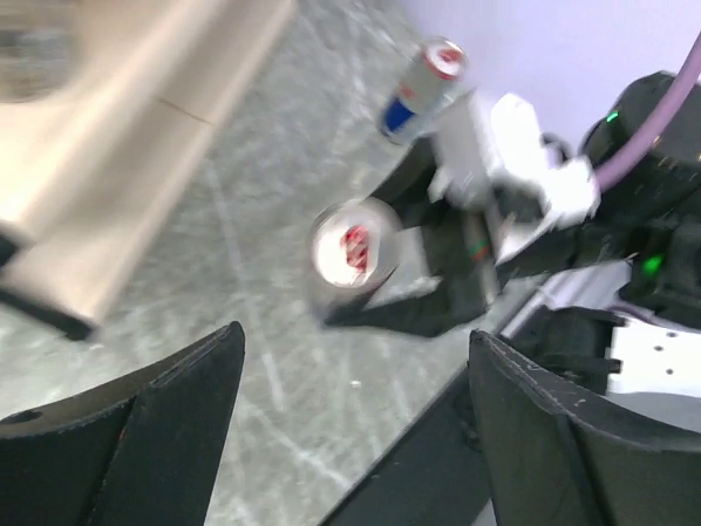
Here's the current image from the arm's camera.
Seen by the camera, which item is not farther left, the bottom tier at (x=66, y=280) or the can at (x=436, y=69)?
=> The can.
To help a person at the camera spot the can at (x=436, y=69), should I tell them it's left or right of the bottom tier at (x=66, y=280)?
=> Right.
